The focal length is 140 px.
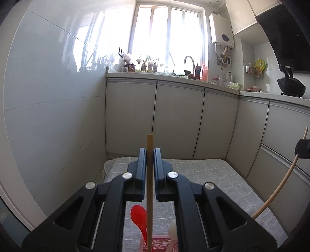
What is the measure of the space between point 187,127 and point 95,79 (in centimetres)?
74.7

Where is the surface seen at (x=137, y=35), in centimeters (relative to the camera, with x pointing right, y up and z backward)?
(-15.9, 113.4, -129.7)

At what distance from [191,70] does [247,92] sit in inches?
25.97

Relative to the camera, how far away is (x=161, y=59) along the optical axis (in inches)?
53.34

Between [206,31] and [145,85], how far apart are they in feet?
4.318

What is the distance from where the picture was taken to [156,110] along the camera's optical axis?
88.8cm

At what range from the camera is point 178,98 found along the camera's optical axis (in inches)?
34.12

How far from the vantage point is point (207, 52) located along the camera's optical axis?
1.243m

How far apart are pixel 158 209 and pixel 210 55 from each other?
1658 millimetres

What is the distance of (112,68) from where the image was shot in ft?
2.970

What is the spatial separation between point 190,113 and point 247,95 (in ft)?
1.777

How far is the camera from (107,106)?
0.884m

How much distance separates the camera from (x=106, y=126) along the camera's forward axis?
0.921 meters

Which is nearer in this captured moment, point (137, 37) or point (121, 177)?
point (121, 177)

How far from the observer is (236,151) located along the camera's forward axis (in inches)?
33.01

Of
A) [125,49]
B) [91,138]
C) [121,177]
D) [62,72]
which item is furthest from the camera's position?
[125,49]

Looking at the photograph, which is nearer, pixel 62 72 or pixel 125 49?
pixel 62 72

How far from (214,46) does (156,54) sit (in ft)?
2.615

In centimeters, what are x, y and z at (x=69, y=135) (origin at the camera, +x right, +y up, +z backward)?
(-36.1, -6.1, -45.3)

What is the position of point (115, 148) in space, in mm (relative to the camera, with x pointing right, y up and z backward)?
(-280, -227, -964)

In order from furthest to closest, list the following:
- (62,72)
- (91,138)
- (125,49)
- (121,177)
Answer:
(125,49) > (91,138) > (62,72) > (121,177)

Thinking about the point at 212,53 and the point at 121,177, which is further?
the point at 212,53

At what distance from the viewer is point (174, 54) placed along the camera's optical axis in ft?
4.401
